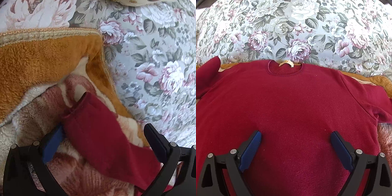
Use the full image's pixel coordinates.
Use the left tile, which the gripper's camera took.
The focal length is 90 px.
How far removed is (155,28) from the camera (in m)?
0.169

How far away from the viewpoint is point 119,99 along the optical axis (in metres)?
0.272

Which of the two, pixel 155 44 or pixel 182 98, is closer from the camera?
pixel 155 44

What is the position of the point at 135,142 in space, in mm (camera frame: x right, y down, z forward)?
(111, 136, 245)

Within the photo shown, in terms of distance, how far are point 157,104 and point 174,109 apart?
0.099 m

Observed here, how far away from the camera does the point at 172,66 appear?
0.211 metres

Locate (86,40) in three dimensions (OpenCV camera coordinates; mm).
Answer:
(-20, -94, 133)

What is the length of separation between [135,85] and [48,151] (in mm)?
245

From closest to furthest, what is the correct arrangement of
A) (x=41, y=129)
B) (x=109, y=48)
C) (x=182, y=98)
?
(x=41, y=129) < (x=109, y=48) < (x=182, y=98)

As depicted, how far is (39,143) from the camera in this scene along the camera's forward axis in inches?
2.64

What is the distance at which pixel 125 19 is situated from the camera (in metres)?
0.165

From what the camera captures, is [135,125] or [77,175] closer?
[77,175]

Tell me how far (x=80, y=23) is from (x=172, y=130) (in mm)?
490

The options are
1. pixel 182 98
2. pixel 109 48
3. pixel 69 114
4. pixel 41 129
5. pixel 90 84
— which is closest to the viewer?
pixel 41 129

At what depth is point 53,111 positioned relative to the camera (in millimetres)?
95

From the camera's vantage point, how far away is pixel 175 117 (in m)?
0.279

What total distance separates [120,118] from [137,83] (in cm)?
11.1

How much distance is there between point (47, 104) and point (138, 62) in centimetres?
22.2

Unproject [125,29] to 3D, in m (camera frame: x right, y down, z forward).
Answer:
(0.063, -0.169, 0.177)

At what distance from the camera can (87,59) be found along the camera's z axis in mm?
172

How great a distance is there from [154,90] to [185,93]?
0.533 feet

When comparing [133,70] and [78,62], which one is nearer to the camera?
[78,62]

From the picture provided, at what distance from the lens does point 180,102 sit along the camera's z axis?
25.8cm
